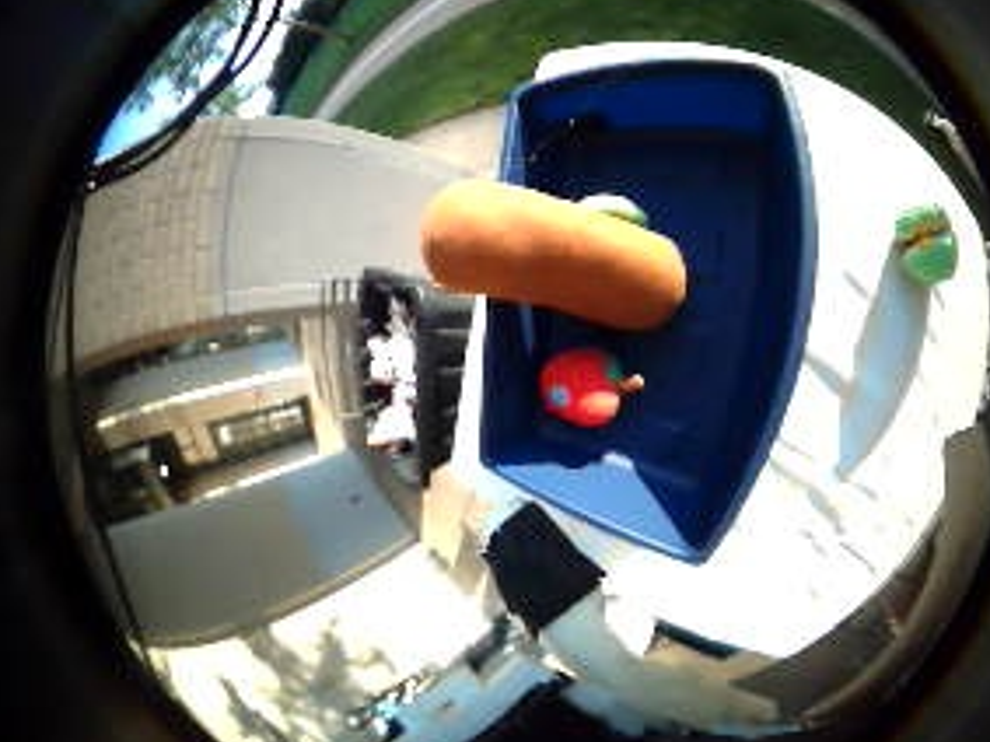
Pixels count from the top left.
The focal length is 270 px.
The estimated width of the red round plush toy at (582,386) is 7.9 centimeters.
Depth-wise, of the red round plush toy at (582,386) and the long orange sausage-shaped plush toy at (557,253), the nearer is the long orange sausage-shaped plush toy.
